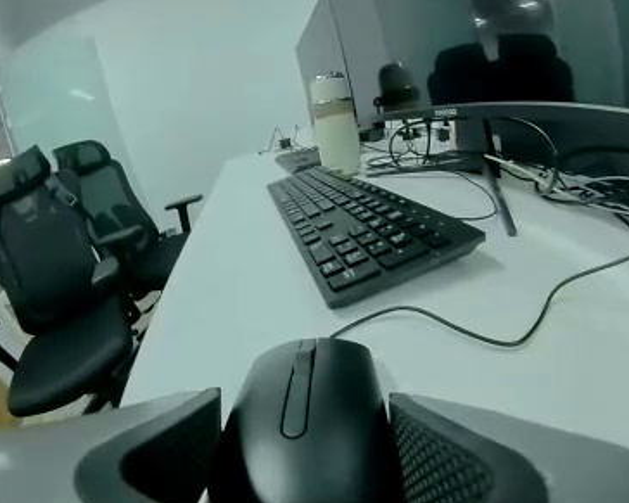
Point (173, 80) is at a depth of 183.2 cm.
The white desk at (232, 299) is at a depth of 20.5 cm.
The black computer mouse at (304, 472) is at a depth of 5.9 cm.
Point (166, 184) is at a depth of 211.9 cm.
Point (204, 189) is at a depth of 223.2 cm.
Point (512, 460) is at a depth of 3.7 cm.
